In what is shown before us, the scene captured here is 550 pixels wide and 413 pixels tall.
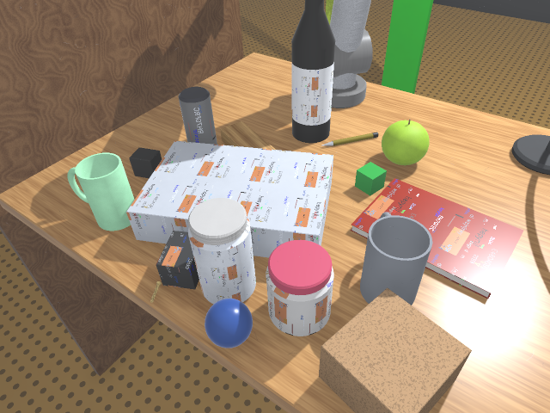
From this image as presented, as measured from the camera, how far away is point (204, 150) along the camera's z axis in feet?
2.343

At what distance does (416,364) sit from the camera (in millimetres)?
412

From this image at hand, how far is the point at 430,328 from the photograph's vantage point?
17.35 inches

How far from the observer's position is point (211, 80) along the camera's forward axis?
1.048 m

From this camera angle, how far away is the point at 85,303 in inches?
42.16

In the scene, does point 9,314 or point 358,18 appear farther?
point 9,314

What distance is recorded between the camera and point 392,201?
670 millimetres

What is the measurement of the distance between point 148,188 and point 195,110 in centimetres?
15.8

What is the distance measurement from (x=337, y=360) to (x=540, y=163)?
1.798 ft

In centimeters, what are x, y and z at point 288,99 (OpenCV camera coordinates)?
(3.1, -24.5, 96.1)

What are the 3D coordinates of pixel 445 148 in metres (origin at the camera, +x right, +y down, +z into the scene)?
(0.324, -0.110, 0.797)

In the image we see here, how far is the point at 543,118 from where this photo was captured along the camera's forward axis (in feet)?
7.181

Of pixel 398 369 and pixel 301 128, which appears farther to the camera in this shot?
pixel 301 128

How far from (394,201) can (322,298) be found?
0.876 ft

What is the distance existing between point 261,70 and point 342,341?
0.820 m

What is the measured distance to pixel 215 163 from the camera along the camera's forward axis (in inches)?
26.91

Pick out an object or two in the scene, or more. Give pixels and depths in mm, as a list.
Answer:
- jar (299, 287): 450 mm
- ball (229, 323): 471 mm

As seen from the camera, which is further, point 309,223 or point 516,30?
point 516,30
